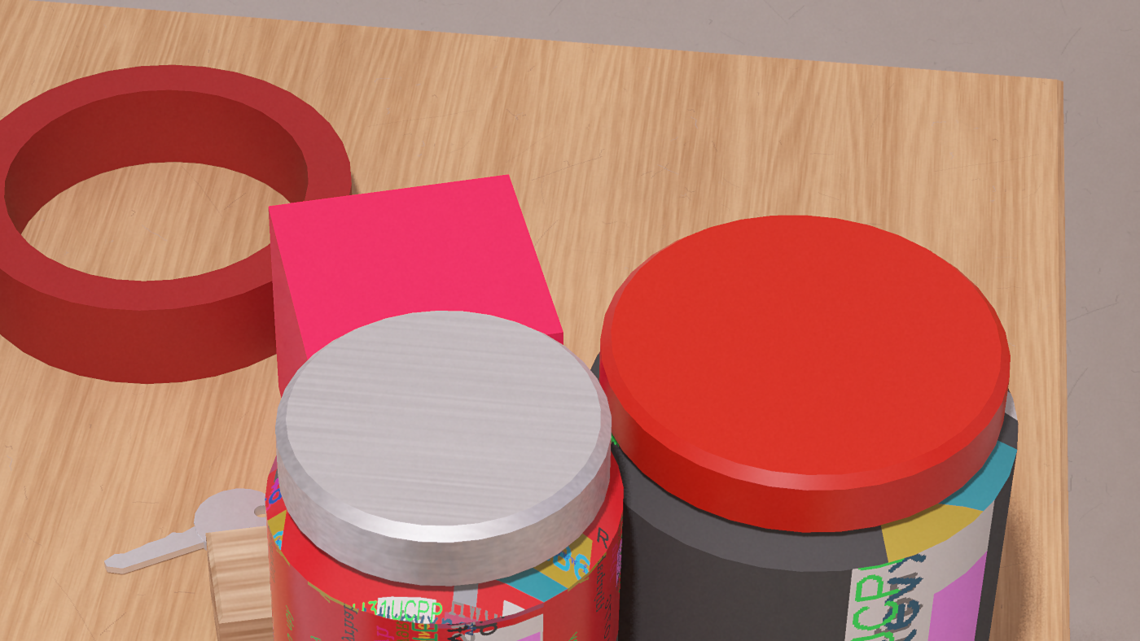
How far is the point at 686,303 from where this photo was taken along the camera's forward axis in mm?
639

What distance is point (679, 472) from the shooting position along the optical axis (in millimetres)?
613

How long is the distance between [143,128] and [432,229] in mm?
131

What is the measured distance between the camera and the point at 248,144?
33.61 inches

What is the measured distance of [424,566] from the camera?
575 mm

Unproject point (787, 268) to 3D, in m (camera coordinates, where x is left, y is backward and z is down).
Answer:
(-0.043, -0.648, -0.010)

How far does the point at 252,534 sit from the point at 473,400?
0.494 ft

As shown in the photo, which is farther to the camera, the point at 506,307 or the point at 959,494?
the point at 506,307

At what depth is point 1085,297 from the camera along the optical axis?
2.232m

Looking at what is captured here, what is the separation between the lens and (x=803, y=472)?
1.983 feet

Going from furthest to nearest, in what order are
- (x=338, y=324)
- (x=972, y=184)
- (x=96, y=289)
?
(x=972, y=184), (x=96, y=289), (x=338, y=324)

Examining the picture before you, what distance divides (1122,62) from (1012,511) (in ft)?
5.597

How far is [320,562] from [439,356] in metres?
0.045

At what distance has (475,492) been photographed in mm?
578

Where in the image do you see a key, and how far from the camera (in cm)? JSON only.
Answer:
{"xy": [206, 520], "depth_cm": 76.1}

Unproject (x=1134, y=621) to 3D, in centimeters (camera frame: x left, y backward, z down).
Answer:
(-34.6, -200.5, 18.5)

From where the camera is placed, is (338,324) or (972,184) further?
(972,184)

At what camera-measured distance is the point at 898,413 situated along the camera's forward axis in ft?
2.023
